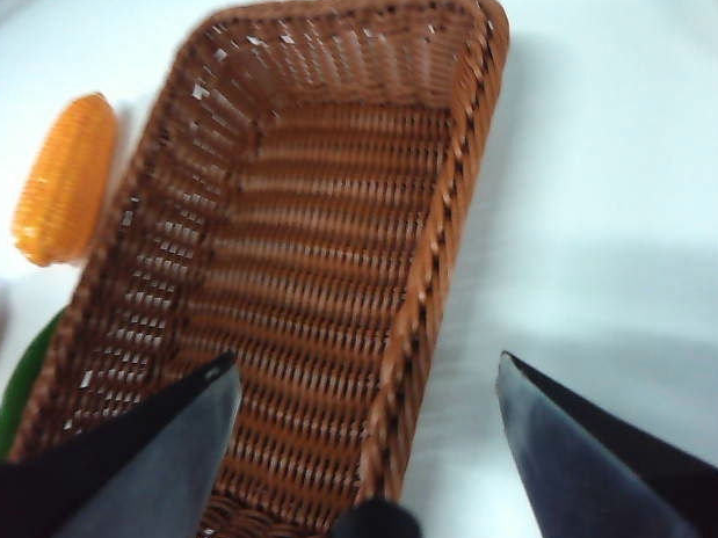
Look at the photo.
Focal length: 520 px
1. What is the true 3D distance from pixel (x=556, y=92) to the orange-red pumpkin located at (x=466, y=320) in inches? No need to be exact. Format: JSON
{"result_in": null}
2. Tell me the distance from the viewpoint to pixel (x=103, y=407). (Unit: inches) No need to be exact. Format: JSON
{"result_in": 11}
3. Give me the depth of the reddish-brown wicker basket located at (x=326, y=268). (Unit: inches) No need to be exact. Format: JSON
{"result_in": 11}
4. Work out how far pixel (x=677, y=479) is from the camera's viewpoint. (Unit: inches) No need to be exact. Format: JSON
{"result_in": 2}
